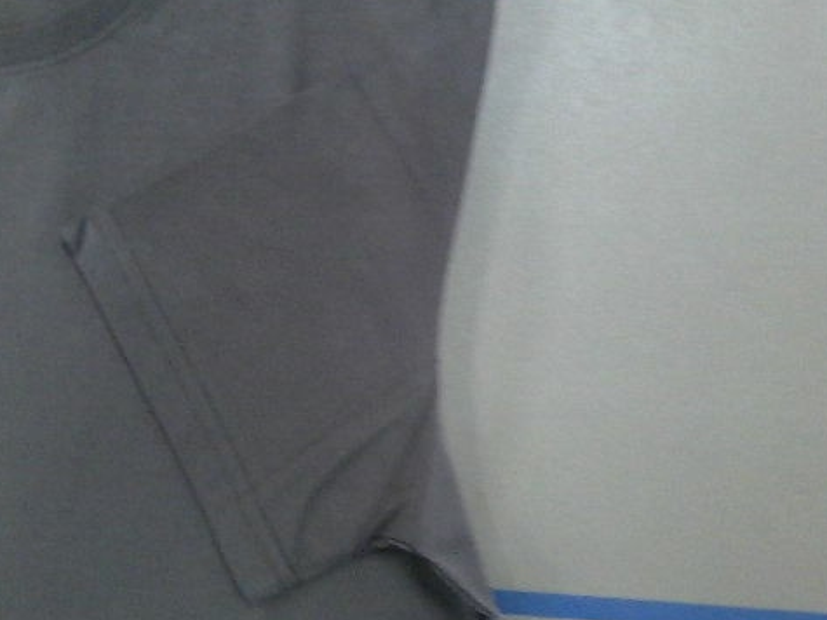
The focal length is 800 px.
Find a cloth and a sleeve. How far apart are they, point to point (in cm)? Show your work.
Cloth: pixel (143, 516), depth ≈ 32.7 cm
Sleeve: pixel (267, 283), depth ≈ 33.0 cm
Gap across the image ≈ 10.7 cm
Depth gap = 33.0 - 32.7 = 0.3 cm
Total distance = sqrt(gap across the image^2 + depth gap^2) = sqrt(10.7^2 + 0.3^2) = 10.7 cm
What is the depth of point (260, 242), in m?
0.33
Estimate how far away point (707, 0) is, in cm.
33.0
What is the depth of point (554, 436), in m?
0.32
